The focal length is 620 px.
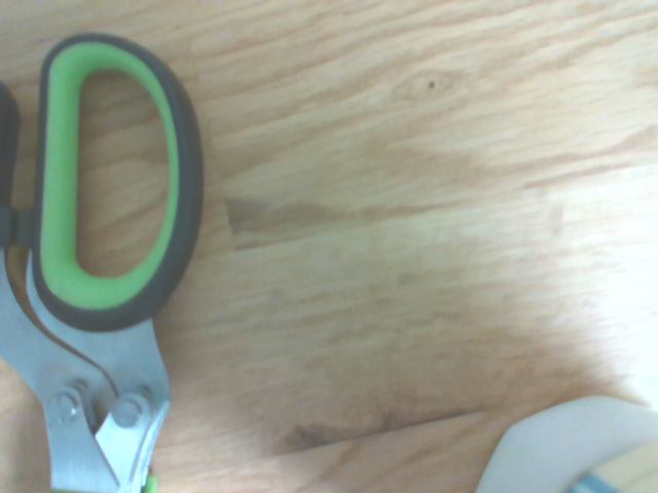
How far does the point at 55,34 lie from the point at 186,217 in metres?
0.055

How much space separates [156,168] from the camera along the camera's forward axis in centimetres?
14.6

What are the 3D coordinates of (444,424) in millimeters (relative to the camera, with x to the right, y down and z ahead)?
(27, 44, 151)

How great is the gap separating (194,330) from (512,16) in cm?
10.5

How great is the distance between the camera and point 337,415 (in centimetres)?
15.0

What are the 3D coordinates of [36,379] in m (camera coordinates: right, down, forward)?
(-0.064, 0.030, 0.136)

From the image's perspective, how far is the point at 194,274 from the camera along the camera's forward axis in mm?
148

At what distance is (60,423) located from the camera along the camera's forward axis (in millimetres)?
131

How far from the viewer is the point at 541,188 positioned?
5.86 inches

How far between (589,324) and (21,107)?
0.143 metres

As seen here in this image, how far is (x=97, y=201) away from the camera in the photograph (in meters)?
0.146

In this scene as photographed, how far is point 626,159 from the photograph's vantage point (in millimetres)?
149

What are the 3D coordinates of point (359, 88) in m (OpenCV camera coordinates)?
(0.007, -0.036, 0.147)

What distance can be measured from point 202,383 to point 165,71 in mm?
72

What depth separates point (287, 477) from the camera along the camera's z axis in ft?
0.494

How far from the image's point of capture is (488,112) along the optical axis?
14.8cm

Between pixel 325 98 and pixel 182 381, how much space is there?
75 mm

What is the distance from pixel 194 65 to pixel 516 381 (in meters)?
0.107
